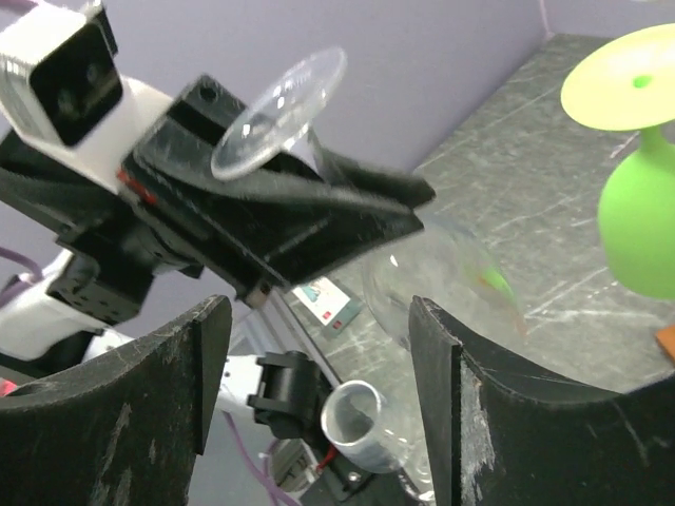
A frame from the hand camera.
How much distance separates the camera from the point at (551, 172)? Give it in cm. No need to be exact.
66 cm
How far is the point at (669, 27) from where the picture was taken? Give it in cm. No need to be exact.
24 cm
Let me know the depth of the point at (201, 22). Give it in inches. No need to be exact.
23 in
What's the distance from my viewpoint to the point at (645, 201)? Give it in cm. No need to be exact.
28 cm
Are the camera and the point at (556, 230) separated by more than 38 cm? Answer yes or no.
yes
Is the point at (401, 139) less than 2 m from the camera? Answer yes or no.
yes
